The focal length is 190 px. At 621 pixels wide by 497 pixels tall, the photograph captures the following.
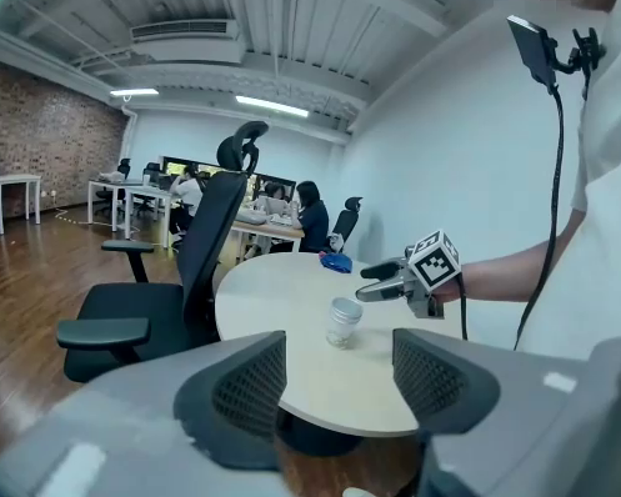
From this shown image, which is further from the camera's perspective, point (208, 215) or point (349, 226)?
point (349, 226)

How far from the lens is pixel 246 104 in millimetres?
2927

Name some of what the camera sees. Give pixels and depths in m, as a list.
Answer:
- cup (342, 320): 0.389 m

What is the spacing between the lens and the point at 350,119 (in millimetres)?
3069

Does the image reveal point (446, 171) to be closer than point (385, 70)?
Yes

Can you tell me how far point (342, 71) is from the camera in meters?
1.868

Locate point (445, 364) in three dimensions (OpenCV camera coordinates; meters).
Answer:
(0.056, 0.051, 0.063)

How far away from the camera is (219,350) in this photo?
0.273ft

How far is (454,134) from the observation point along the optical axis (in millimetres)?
869

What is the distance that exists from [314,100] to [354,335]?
3668 mm

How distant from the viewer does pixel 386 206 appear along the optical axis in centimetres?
162.3

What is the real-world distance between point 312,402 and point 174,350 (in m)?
0.507

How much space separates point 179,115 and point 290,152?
262.8 cm

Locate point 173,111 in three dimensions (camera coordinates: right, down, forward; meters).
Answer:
(-3.058, -2.852, 3.041)

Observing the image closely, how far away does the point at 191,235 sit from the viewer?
66.3 centimetres

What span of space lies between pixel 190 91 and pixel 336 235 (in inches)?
162.28

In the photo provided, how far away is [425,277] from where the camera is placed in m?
0.279

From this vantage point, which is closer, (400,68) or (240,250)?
(400,68)
